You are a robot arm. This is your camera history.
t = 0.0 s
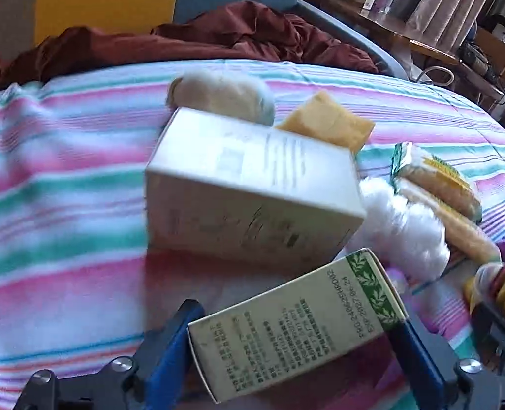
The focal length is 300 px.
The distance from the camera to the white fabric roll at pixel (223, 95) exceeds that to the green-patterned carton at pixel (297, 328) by 4.1 in.
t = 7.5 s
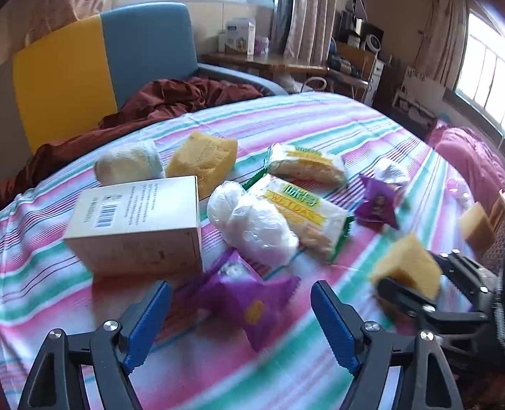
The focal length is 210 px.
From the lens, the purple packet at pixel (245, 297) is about 4.2 in away.
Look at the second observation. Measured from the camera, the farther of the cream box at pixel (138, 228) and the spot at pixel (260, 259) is the spot at pixel (260, 259).
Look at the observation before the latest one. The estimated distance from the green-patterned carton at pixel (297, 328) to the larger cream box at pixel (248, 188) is 2.2 in.
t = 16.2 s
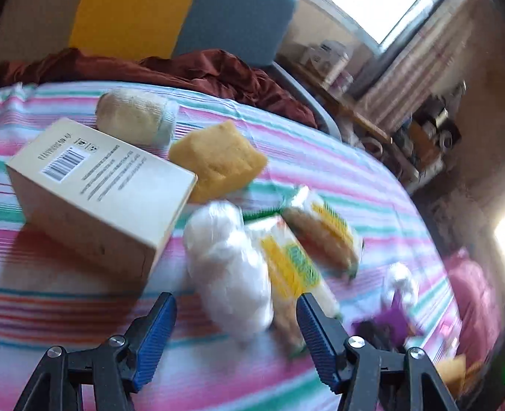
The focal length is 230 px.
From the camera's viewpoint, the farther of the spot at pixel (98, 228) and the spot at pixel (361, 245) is the spot at pixel (361, 245).
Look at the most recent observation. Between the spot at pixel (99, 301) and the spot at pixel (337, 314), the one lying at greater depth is the spot at pixel (337, 314).
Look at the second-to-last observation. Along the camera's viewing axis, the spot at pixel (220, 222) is 5.9 in out.
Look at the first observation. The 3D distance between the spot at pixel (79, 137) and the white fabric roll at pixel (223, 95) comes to 4.2 in.
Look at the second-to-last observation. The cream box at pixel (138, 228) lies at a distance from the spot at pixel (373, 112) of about 26.8 in.
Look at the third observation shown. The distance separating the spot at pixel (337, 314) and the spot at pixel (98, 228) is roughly 6.3 in.
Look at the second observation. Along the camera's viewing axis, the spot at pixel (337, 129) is 14.6 in out.
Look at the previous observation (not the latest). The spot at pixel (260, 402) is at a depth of 3.4 in.
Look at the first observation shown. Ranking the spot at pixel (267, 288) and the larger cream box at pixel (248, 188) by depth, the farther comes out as the spot at pixel (267, 288).
